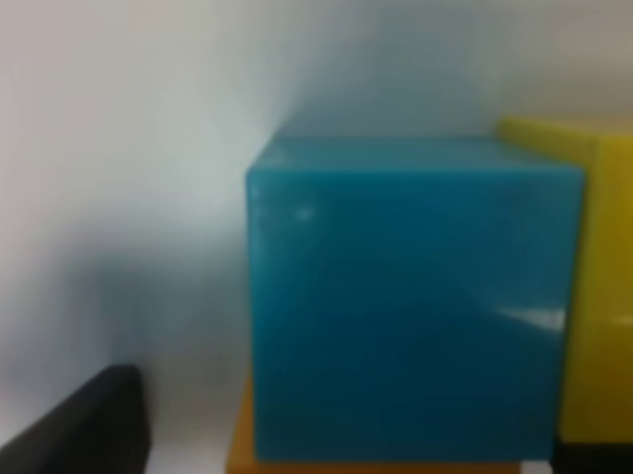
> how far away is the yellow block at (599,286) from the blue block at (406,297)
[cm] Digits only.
2.3
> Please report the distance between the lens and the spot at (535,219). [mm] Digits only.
69
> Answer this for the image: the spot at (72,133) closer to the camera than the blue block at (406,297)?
Nope
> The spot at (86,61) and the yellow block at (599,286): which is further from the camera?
spot at (86,61)
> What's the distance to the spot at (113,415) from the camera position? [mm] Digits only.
98
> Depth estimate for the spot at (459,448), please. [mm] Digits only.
77
